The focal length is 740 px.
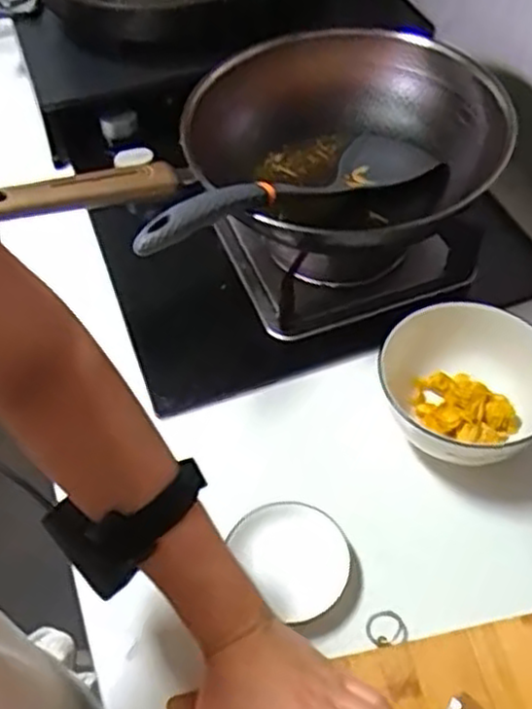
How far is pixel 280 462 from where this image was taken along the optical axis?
2.202 feet

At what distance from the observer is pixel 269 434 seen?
0.68m

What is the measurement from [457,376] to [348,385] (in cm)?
10.1

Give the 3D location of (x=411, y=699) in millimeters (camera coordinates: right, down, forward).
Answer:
(100, 236, 497)

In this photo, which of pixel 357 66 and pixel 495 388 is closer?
pixel 495 388

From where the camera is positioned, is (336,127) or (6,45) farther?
(6,45)

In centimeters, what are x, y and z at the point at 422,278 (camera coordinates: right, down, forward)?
(16.2, -7.8, 75.9)

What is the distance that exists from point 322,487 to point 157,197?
0.29 m

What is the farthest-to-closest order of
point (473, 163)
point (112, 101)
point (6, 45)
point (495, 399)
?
point (6, 45) → point (112, 101) → point (473, 163) → point (495, 399)

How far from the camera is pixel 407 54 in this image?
78.0 cm

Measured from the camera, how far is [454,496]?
63.2 cm

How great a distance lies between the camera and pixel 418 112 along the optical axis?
0.78 metres

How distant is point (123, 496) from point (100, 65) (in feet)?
2.10

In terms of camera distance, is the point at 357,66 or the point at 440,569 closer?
the point at 440,569

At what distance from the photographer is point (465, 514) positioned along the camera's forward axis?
623mm

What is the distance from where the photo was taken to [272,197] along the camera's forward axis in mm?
645

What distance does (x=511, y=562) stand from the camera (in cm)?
59.6

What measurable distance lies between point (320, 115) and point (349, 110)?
0.105ft

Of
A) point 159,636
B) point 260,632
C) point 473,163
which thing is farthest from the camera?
point 473,163

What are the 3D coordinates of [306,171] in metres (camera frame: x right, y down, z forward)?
(0.044, -0.195, 0.786)

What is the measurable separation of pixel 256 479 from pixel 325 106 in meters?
0.41

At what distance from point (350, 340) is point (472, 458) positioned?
0.625ft

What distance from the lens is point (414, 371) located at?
2.261 ft
